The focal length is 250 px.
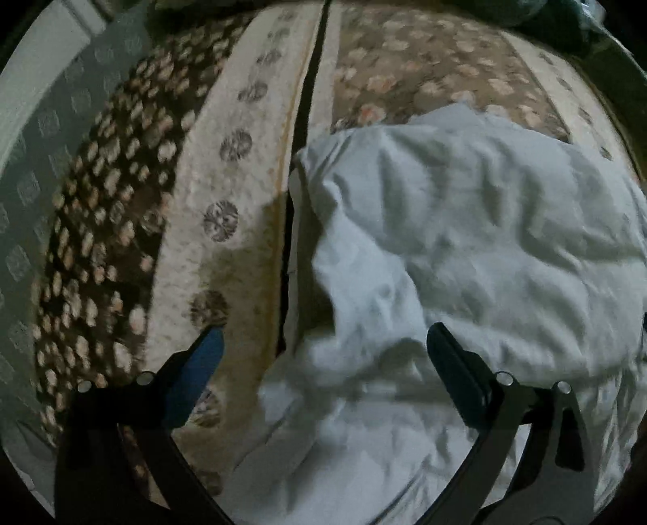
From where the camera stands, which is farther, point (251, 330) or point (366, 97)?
point (366, 97)

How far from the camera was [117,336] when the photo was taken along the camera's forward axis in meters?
0.236

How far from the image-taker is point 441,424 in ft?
0.423

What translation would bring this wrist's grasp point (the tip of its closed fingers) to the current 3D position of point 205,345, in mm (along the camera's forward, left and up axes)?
(-37, 50, -2)

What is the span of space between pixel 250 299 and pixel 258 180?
12.6 cm

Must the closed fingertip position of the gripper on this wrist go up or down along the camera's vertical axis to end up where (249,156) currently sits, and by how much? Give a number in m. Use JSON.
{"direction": "up", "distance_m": 0.154}

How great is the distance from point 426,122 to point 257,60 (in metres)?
0.318

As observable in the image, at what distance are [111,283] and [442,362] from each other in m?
0.387

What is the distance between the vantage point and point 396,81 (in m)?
0.262

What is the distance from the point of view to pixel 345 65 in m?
0.284

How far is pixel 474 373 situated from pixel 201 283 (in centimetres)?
24.5

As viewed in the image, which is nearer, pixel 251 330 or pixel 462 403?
pixel 462 403

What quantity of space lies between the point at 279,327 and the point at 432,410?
14.5cm

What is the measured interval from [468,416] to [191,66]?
0.637m

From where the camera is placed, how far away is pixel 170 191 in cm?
27.5

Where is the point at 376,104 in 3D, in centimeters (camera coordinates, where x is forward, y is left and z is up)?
(25.8, -6.6, 18.7)

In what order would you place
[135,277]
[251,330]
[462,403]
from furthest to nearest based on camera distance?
[135,277]
[251,330]
[462,403]

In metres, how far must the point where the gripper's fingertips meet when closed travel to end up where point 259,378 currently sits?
0.120

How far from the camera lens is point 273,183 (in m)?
0.252

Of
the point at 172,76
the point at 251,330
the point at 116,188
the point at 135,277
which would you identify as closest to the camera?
the point at 251,330

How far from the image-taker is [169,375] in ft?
0.225

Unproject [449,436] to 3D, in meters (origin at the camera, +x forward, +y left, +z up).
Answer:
(0.125, -0.089, -0.124)

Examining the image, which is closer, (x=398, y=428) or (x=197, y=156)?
(x=398, y=428)

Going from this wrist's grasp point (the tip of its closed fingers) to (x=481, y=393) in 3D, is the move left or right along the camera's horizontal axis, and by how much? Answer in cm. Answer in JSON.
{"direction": "right", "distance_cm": 5.2}

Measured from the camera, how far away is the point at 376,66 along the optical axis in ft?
0.903

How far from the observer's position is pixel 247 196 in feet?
0.831

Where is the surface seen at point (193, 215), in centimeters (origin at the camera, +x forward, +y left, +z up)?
(25.9, 14.8, 5.0)
